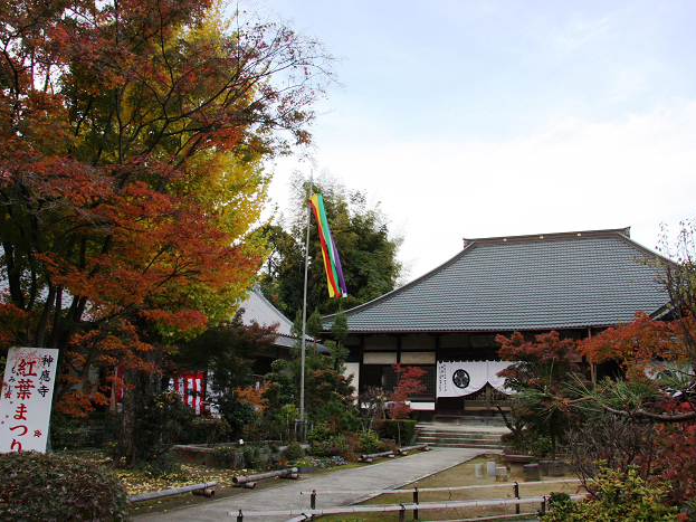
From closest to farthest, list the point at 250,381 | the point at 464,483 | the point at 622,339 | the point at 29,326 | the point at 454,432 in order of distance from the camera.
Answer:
the point at 29,326 < the point at 622,339 < the point at 464,483 < the point at 250,381 < the point at 454,432

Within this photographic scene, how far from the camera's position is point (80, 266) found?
6364 mm

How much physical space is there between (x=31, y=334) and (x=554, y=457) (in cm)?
922

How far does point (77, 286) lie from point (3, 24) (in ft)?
9.41

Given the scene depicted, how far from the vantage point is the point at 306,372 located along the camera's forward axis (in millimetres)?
13358

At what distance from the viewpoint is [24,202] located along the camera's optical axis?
567 centimetres

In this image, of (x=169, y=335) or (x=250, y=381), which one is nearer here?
(x=169, y=335)

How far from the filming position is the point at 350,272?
28359mm

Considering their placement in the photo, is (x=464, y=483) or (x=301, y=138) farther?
(x=464, y=483)

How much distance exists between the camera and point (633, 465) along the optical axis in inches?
185

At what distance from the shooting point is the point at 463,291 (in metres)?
20.3

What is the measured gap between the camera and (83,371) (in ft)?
21.5

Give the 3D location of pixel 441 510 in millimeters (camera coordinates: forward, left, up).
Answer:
(6587, -1168, -3101)

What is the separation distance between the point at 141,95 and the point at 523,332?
1442 cm

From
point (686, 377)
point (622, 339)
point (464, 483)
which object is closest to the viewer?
point (686, 377)

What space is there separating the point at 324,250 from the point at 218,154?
5632mm

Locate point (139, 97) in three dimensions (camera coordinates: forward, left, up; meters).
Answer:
(7.14, 2.82, 2.20)

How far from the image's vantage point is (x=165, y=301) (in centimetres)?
817

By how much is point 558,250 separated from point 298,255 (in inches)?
525

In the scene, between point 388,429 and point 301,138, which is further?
point 388,429

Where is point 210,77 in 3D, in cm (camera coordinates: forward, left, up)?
(684, 178, 237)

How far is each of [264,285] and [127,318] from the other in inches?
891

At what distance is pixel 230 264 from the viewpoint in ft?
21.9
